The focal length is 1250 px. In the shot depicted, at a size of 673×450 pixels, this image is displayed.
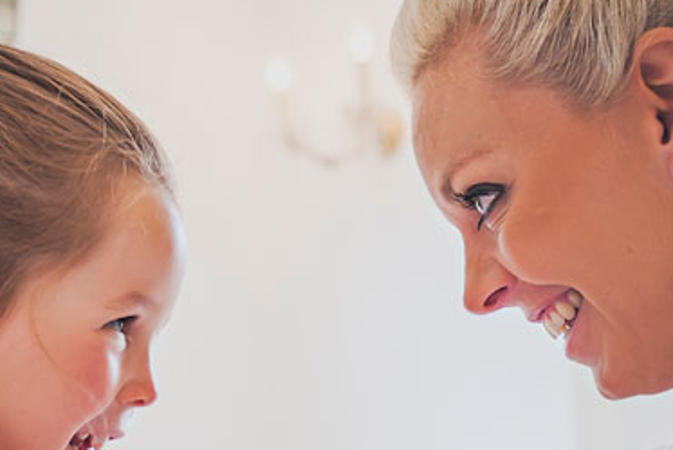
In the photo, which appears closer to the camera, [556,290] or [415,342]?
[556,290]

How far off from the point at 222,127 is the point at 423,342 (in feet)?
3.04

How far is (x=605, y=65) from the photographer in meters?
1.14

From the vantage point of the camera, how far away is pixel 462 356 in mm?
3450

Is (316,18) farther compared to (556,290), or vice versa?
(316,18)

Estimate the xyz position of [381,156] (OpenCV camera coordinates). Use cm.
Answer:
(13, -20, 376)

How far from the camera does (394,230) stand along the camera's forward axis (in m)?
3.69

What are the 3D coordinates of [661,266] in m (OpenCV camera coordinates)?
(0.30, 0.04, 1.15)

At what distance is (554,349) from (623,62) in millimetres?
2193

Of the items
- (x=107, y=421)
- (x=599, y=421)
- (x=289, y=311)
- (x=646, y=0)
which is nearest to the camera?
(x=646, y=0)

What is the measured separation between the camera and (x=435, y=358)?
11.5 ft

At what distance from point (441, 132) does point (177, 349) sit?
2435 mm

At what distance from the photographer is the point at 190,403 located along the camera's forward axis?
358cm

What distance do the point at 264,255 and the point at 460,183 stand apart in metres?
2.68

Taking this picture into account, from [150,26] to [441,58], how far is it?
2.59 meters

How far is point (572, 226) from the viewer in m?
1.17

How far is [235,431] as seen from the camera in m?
3.69

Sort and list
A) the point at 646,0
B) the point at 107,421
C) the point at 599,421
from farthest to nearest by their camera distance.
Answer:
1. the point at 599,421
2. the point at 107,421
3. the point at 646,0

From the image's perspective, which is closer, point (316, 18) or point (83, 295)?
point (83, 295)

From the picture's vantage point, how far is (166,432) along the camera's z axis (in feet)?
11.4

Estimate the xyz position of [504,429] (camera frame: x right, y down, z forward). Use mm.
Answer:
(448, 545, 3331)

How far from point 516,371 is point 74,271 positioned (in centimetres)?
222

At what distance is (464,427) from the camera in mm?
3417
